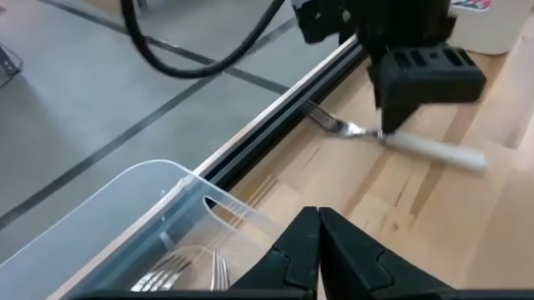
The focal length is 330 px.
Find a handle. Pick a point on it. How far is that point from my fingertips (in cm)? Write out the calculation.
Where the fingertips would meet: at (320, 222), depth: about 11.0 cm
Handle: at (464, 157), depth: about 28.6 cm
Ahead = object depth - fingertip depth = 28.6 - 11.0 = 17.6 cm
Right of the fingertips: about 14.1 cm
Down from the fingertips: about -2.5 cm
Straight-line distance = sqrt(ahead^2 + right^2 + down^2) = sqrt(17.6^2 + 14.1^2 + (-2.5)^2) = 22.7 cm
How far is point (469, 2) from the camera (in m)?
0.360
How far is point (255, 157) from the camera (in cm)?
29.9
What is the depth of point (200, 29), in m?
2.536
